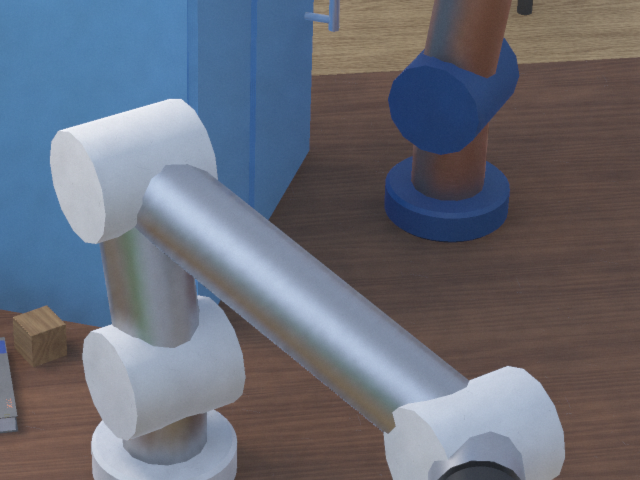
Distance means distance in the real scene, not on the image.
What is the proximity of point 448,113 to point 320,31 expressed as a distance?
1911 millimetres

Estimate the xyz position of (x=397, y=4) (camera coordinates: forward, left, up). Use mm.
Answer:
(4197, -142, 431)

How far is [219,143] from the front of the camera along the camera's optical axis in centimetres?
209.1

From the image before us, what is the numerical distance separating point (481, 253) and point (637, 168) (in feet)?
0.796

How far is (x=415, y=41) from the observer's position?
13.387ft

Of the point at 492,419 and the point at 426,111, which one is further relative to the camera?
the point at 426,111

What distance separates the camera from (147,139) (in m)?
1.817

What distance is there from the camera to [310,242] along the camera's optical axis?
228.0 centimetres

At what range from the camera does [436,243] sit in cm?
228.5

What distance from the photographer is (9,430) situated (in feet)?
6.611

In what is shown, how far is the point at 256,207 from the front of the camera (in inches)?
88.67

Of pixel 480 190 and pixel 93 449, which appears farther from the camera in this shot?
pixel 480 190

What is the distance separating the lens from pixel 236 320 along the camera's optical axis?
2.165m

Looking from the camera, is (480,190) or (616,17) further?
(616,17)

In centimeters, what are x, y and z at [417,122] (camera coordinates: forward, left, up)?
(223.3, -9.5, 11.4)

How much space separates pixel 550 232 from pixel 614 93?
0.989 ft

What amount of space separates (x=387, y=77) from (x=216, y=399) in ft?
2.454
